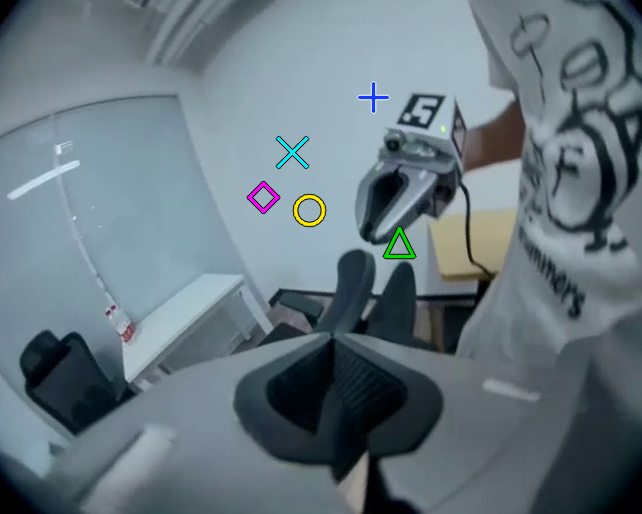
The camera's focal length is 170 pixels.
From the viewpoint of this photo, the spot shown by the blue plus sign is 671 mm away.
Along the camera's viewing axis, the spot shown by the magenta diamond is 1220 mm out.
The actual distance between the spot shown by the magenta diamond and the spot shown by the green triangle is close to 1020 mm.
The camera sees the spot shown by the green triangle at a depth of 1062 mm.
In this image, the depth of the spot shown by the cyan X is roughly 977 mm.
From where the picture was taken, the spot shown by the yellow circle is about 1149 mm away.
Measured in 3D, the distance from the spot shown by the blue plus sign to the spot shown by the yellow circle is 780 mm.
